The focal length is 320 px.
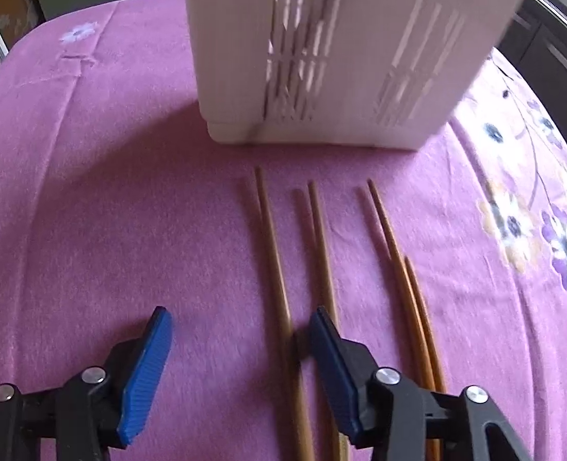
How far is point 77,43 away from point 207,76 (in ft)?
0.660

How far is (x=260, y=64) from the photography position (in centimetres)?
11.7

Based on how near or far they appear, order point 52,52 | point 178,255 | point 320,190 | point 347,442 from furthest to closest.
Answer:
point 52,52
point 320,190
point 178,255
point 347,442

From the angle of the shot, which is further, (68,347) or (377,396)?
(68,347)

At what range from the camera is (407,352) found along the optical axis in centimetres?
12.8

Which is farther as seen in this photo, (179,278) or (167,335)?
(179,278)

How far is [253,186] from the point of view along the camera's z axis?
153 mm

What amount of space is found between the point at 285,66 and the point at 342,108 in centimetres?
3.8

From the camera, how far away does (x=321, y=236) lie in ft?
0.474

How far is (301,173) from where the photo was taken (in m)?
0.161

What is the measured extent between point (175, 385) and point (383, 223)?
119 mm

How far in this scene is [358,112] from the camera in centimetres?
14.7

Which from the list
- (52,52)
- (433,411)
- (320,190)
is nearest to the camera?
(433,411)

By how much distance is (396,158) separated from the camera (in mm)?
175

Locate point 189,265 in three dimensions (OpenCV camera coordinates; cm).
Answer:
(-4.0, 1.5, 13.2)

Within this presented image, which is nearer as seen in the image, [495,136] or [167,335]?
[167,335]

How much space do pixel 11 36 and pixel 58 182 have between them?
3.876 ft

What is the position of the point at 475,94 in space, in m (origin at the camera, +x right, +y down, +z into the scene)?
(0.177, -0.121, 0.229)

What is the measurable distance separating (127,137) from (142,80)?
54mm

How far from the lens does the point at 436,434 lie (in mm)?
69

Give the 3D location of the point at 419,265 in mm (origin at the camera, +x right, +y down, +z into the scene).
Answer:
(68, 17, 147)

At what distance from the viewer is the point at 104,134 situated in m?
0.158

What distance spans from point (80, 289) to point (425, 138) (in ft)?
0.651
